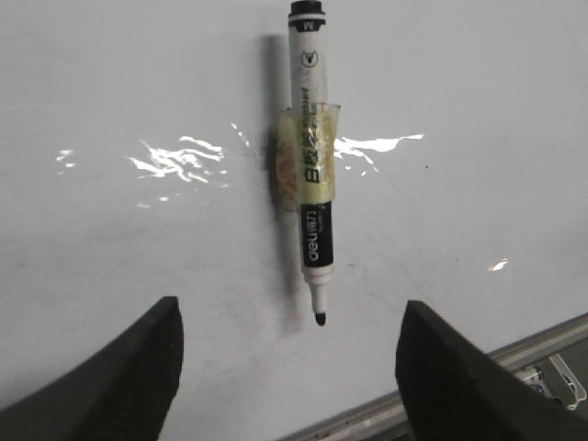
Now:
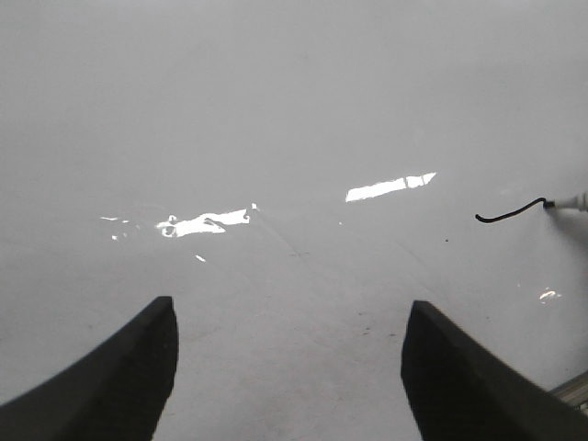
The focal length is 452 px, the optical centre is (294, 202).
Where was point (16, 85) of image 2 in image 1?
out of view
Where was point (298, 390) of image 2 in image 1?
[251, 313]
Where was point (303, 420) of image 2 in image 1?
[254, 346]
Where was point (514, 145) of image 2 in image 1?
[525, 71]
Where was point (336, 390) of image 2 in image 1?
[295, 318]
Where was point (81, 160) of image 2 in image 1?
out of view
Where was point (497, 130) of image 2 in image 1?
[510, 48]
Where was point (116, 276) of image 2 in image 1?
[32, 144]
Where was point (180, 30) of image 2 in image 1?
out of view
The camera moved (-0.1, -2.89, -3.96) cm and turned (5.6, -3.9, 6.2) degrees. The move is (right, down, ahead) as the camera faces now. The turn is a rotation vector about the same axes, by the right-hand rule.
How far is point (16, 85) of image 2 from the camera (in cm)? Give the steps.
In image 1: out of view, so can't triangulate
Depth ≈ 19.1 cm
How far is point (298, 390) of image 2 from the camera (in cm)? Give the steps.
In image 1: (251, 313)
Lens distortion: small
Without the rotation = (251, 313) rotated by (-5.6, 3.9, -6.2) degrees = (296, 363)
Parallax in y = 363 − 390 = -27 px
Pixels from centre = 363 − 202 = 161 px
Depth = (focal length × move down − pixels from centre × move ahead) / parallax = (452 × (-2.89) − 161 × (-3.96)) / (-27) = (-1306.28 − (-637.56)) / (-27) = -668.72 / (-27) = 24.8 cm
